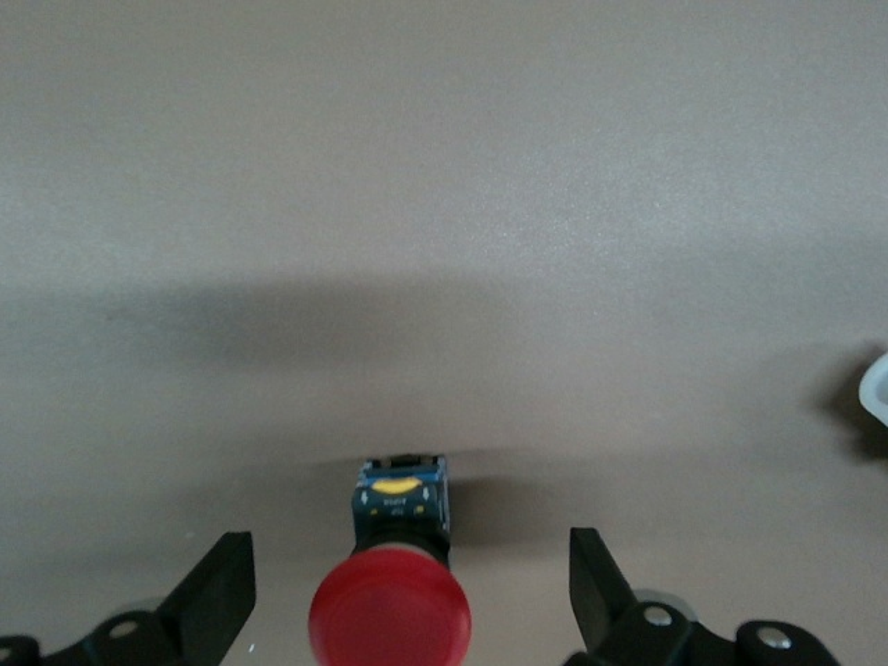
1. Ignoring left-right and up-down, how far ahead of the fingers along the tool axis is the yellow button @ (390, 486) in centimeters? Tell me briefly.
0.7 centimetres more.
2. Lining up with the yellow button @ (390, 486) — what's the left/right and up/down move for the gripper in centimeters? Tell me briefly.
Move the gripper 0.8 centimetres left and 1.5 centimetres up.
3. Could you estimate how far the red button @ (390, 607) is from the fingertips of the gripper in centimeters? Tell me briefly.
About 3.6 centimetres straight-line.
